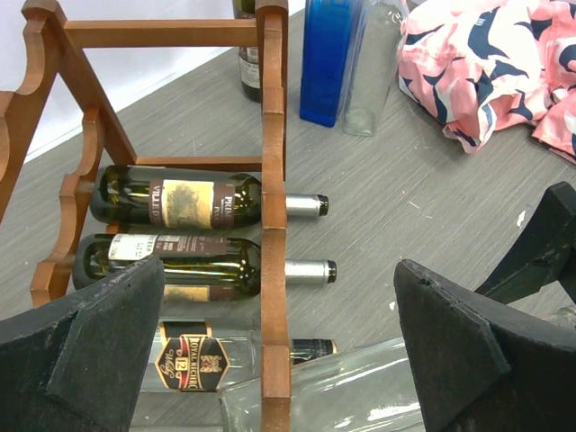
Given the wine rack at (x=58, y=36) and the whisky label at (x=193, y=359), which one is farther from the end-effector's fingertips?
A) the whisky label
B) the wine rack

B) the wine rack

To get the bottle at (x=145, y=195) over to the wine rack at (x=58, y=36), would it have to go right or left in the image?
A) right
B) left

B) left

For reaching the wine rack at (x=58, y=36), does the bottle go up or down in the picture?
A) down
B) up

B) up

